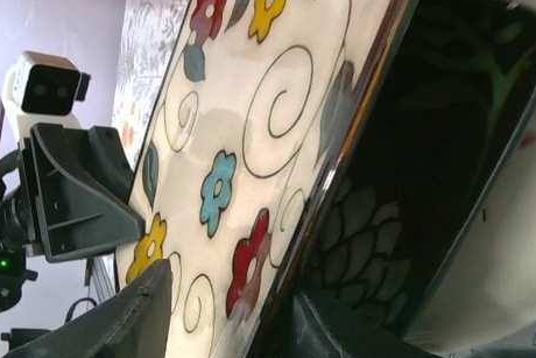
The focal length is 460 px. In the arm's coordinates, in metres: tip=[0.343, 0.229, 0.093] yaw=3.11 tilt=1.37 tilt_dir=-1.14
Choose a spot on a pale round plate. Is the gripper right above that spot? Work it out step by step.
Pale round plate: pixel (528, 253)
Going straight down, the gripper lands at: (337, 271)
Error right in the picture ~ 0.052 m
Error up in the picture ~ 0.003 m
Picture right, in the arm's axes = (cos(yaw), sin(yaw)) = (cos(3.11), sin(3.11)) = (-1.000, 0.032)
Picture up, in the arm's axes = (-sin(yaw), cos(yaw)) = (-0.032, -1.000)
Move = error right * picture right + error up * picture up = 0.052 * (-1.000, 0.032) + 0.003 * (-0.032, -1.000) = (-0.052, -0.001) m
Target = tip + move = (0.343, 0.229) + (-0.052, -0.001) = (0.291, 0.228) m
Distance to move = sqrt((-0.052)**2 + (-0.001)**2) = 0.052 m
Lined up (within 0.02 m)? 0.052 >= 0.02, so no
